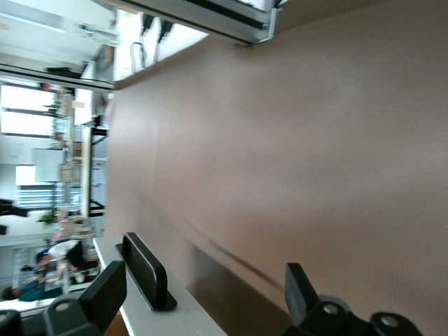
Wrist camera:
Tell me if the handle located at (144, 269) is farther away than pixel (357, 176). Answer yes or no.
yes
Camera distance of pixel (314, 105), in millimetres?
approximately 308 mm
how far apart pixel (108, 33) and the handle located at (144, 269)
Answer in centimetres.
approximately 135.6 cm
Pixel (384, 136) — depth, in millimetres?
approximately 243 mm
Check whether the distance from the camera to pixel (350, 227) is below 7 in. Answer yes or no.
no
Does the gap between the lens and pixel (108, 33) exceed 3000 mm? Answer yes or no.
no
